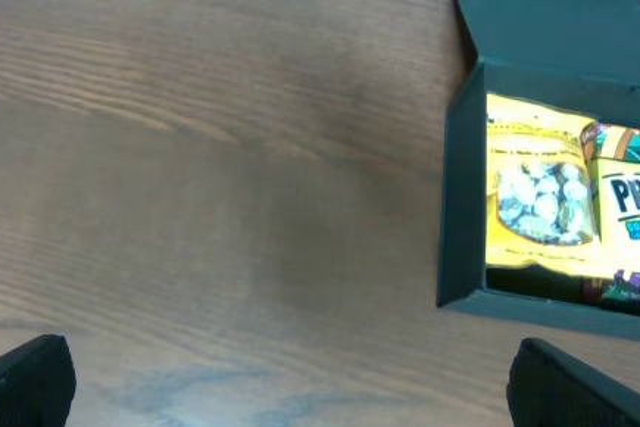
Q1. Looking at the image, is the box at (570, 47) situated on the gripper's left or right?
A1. right

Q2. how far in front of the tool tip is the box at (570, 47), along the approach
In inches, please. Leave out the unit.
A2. 13.6

